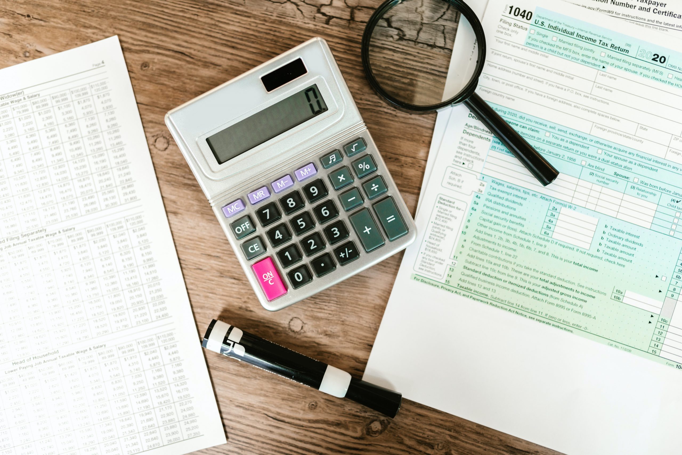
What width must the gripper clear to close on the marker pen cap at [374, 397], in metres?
0.016 metres
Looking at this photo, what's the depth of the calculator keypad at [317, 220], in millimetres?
312 millimetres
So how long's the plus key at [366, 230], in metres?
0.027 metres
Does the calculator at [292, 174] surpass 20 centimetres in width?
no
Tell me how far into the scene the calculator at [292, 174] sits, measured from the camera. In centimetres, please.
31.2 centimetres
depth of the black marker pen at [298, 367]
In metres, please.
0.324 metres
